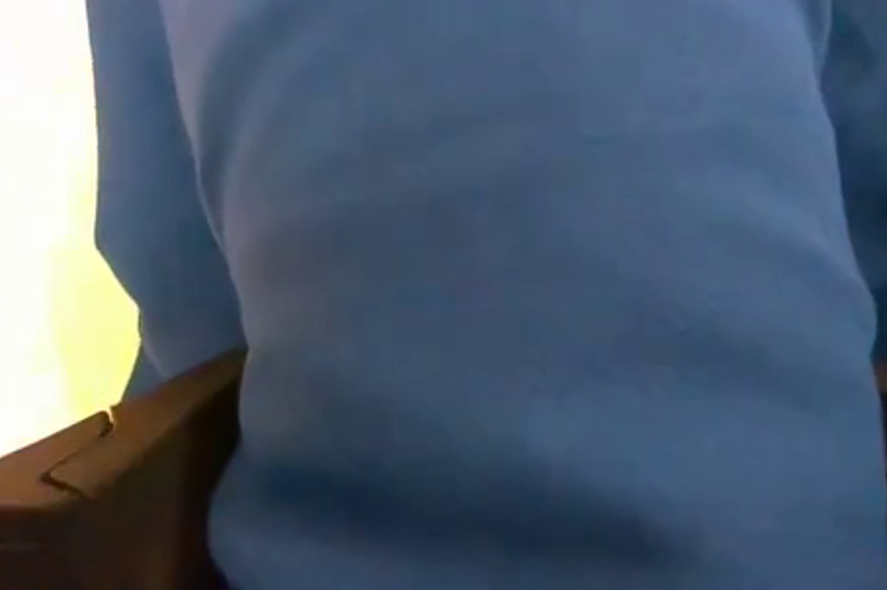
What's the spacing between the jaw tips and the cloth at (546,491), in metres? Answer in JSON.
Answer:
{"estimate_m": 0.050}
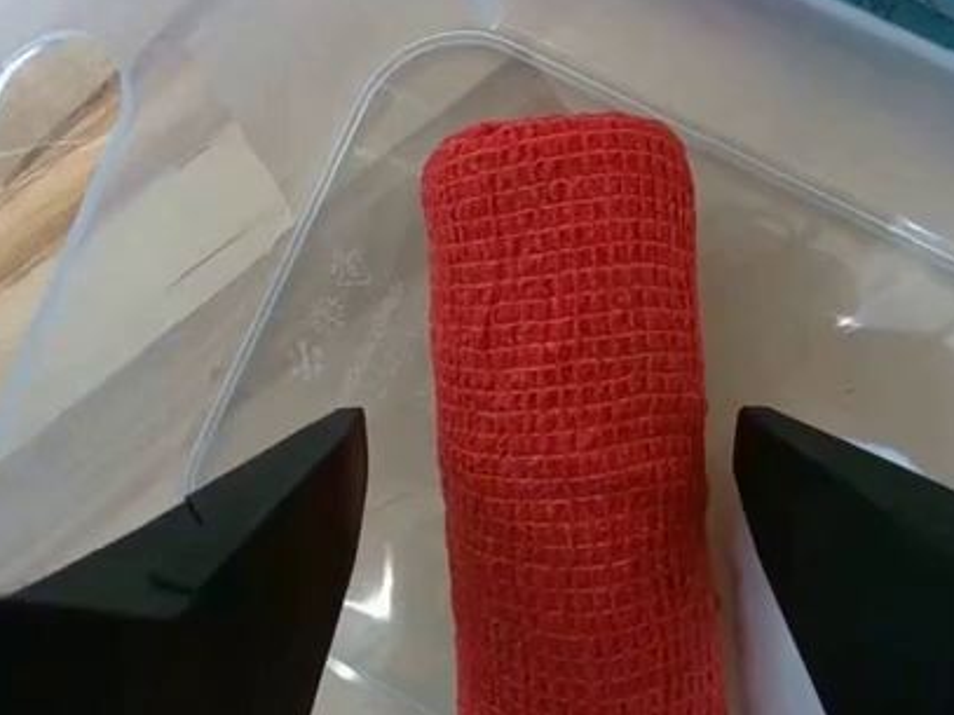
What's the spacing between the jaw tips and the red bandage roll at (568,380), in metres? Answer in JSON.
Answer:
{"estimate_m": 0.019}
